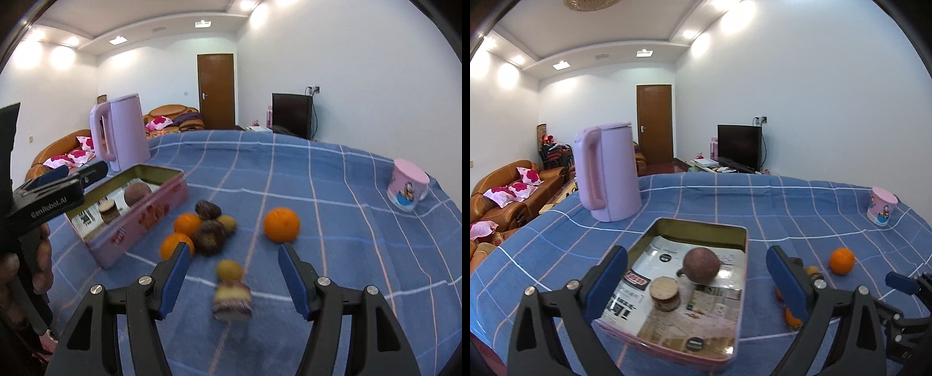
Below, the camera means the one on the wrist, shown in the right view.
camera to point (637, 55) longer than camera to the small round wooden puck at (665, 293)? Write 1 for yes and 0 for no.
1

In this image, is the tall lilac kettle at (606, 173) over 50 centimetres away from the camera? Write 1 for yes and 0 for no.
0

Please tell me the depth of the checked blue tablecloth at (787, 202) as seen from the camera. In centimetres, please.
40.6

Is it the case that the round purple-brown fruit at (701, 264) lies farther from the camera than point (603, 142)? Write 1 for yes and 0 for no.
0

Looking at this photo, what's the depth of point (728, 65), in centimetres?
182.5

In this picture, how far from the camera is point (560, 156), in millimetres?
2824

